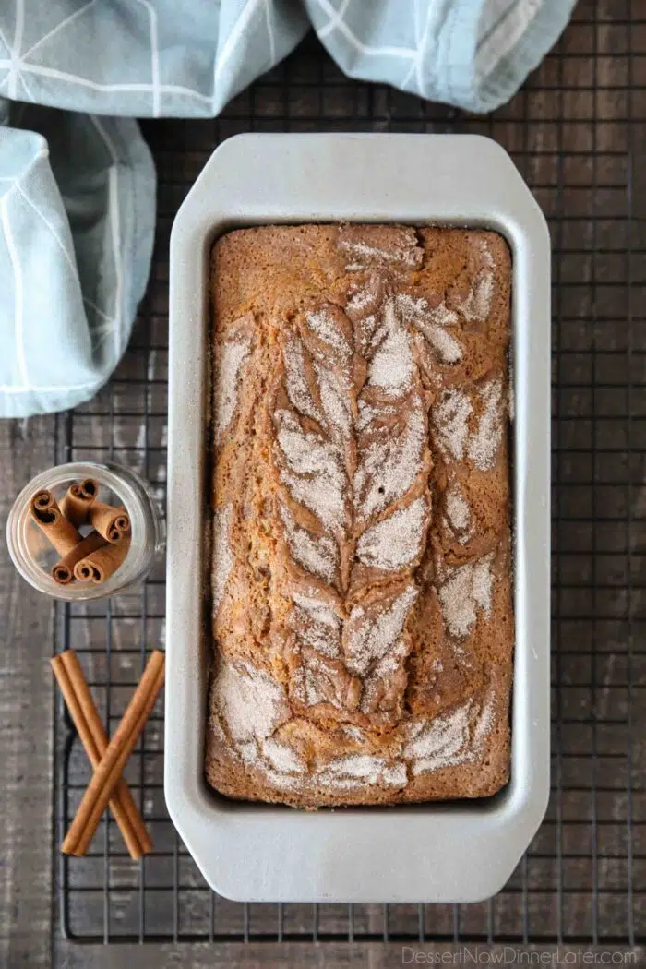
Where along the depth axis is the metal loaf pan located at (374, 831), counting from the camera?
About 53.1 centimeters.

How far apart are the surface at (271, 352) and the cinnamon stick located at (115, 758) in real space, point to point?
About 18.4 centimeters.

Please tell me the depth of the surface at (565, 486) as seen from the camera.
About 60.3 centimeters.

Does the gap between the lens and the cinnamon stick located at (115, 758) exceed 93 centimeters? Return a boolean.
False

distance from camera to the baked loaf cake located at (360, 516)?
About 52.9 centimeters.

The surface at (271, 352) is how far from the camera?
About 53.2 centimeters.

